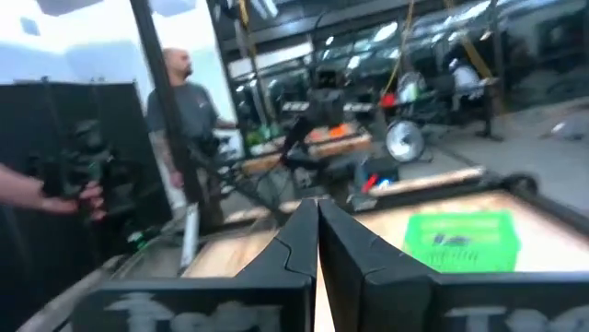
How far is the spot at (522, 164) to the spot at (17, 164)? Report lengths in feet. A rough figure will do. 15 feet.
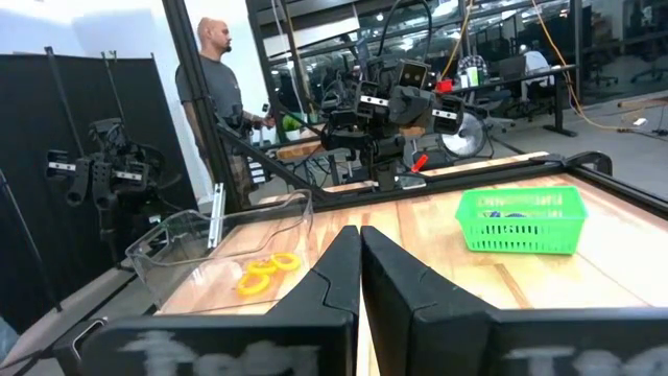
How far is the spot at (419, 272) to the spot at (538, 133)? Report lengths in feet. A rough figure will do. 17 feet.
